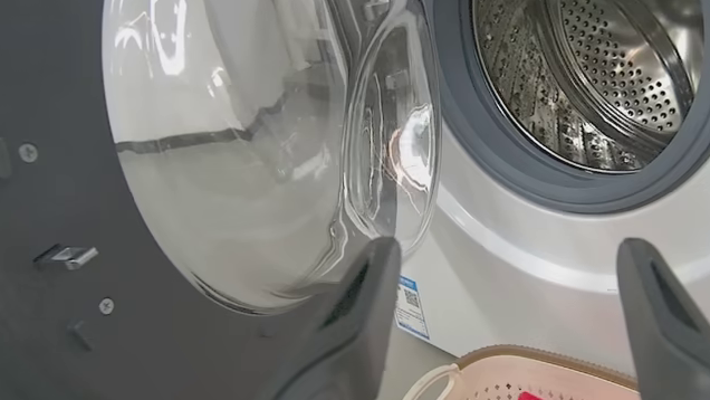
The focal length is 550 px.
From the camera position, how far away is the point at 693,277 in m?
0.407

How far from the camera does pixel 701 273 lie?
402 millimetres

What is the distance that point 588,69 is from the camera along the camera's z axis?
72.5 centimetres

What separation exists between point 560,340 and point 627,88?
36.8 cm

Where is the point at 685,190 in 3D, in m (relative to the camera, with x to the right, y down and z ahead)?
(0.267, -0.006, 0.401)

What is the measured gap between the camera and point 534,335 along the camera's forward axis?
0.594 metres

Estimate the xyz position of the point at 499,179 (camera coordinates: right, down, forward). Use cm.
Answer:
(14.9, -2.2, 55.9)

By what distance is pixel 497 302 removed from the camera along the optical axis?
62.1 cm

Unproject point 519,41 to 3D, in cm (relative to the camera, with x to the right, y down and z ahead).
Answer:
(21.8, -21.5, 70.2)

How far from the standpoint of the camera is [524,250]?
571mm

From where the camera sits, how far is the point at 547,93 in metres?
0.727

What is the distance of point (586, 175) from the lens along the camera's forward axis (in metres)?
0.517

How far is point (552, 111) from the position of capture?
0.716m
